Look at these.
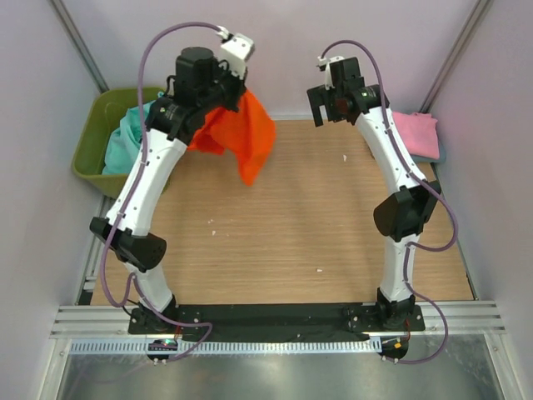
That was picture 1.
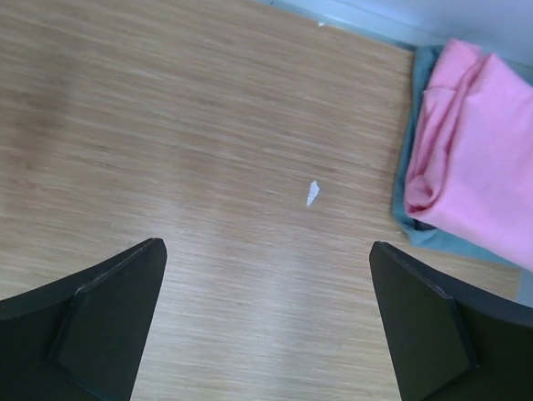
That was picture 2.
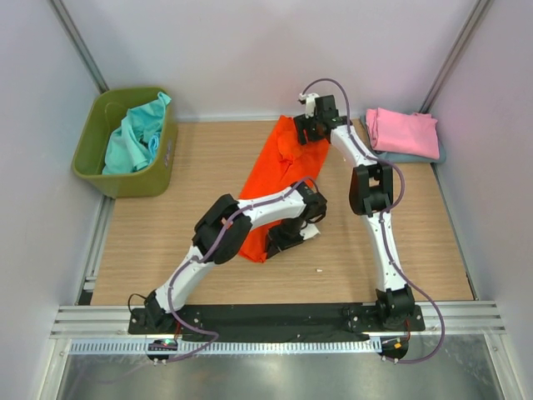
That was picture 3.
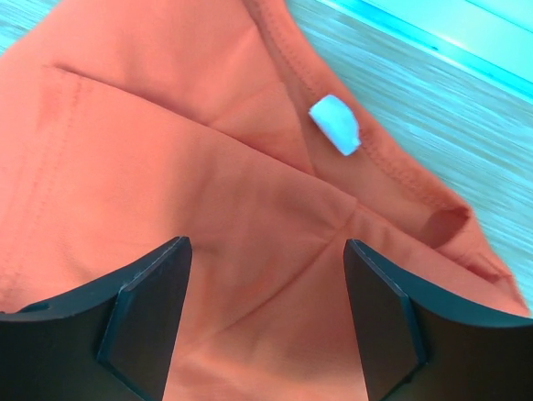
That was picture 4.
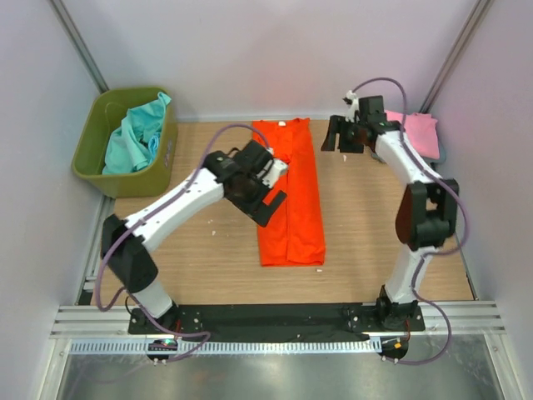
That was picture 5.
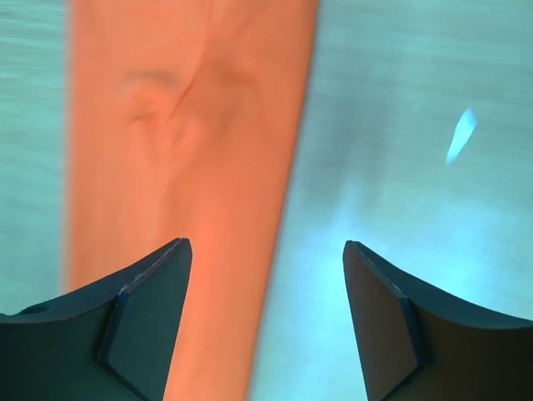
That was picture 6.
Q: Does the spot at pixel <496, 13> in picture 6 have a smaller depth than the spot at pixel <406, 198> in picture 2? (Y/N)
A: Y
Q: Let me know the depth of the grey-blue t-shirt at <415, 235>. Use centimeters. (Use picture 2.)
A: 39.6 cm
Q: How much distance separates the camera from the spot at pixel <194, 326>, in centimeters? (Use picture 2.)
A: 39.2 cm
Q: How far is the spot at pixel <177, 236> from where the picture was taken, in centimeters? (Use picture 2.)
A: 38.5 cm
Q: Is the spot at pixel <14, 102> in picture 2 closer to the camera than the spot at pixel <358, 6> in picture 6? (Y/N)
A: N
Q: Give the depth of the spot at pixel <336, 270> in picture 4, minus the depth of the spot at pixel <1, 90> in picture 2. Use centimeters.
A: -19.6 cm
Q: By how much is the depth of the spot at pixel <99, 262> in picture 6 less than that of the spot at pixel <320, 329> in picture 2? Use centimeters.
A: 5.9 cm
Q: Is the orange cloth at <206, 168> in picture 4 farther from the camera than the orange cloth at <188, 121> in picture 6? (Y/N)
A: N
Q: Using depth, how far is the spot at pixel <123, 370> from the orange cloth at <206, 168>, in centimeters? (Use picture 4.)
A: 8.7 cm
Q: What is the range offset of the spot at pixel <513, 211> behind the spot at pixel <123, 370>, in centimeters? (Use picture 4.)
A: 7.8 cm
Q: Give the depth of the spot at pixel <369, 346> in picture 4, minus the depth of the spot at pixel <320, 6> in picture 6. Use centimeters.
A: -13.9 cm
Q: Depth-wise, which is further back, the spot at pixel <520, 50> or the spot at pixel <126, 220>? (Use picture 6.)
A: the spot at pixel <126, 220>
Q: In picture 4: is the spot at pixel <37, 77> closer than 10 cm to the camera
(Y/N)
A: N
